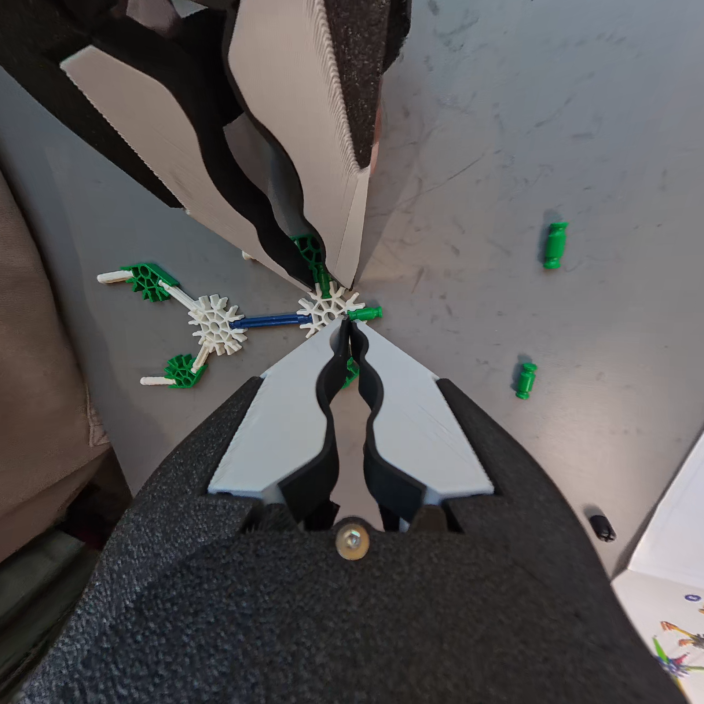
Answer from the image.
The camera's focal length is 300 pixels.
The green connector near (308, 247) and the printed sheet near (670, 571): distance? 258 mm.
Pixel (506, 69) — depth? 107 mm.
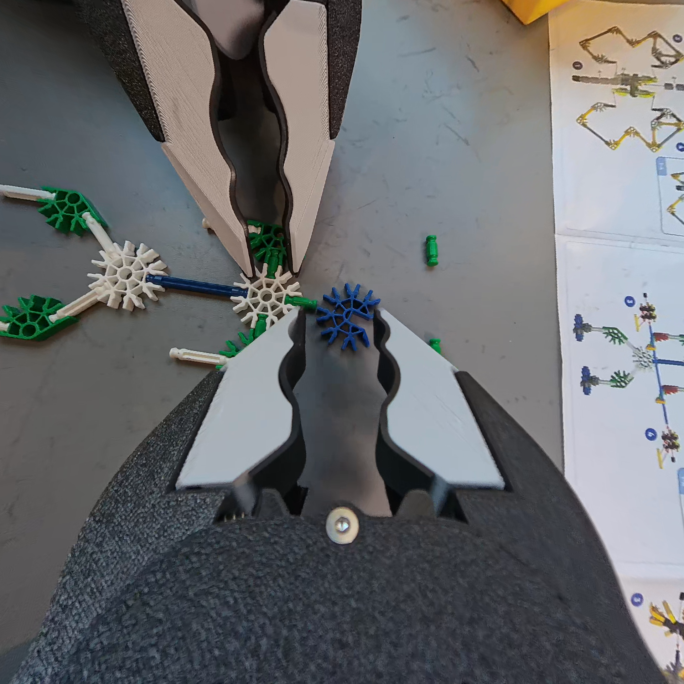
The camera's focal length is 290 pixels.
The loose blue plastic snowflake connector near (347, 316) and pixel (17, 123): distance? 227 mm.
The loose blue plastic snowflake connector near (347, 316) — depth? 163 mm.
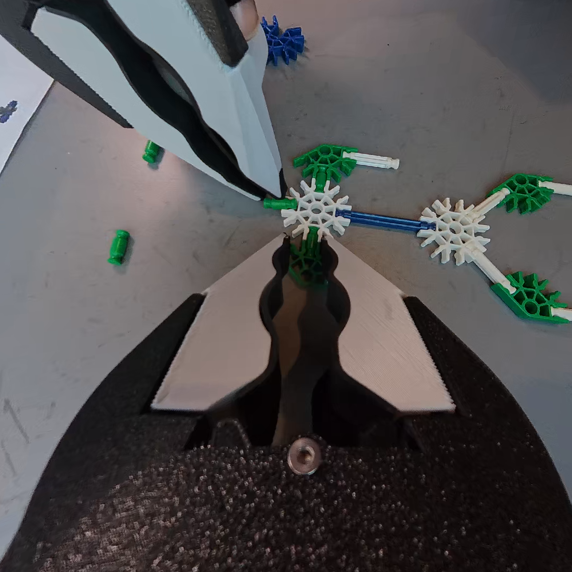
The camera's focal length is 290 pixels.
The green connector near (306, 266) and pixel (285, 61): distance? 143 mm.
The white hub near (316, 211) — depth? 159 mm.
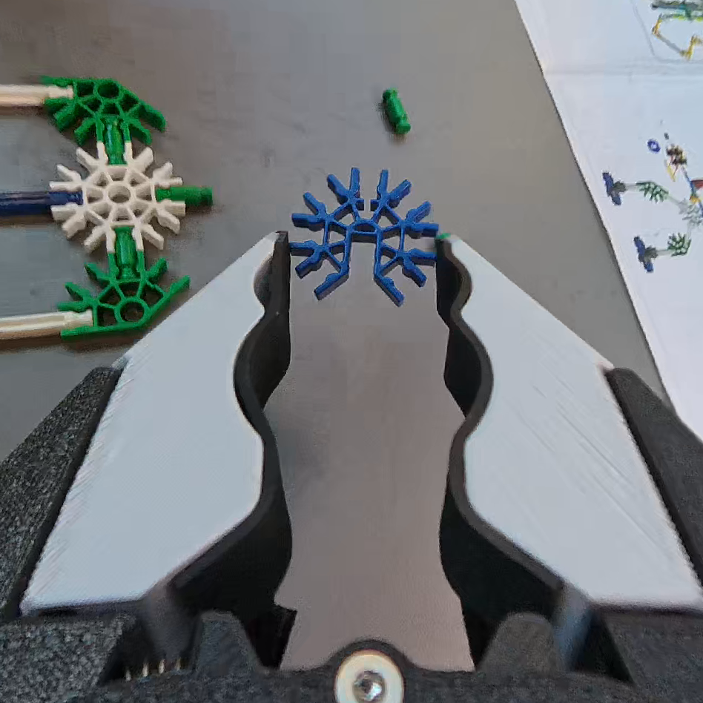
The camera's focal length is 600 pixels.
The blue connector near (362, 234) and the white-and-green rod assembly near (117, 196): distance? 86 mm.
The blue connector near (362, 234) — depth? 147 mm.
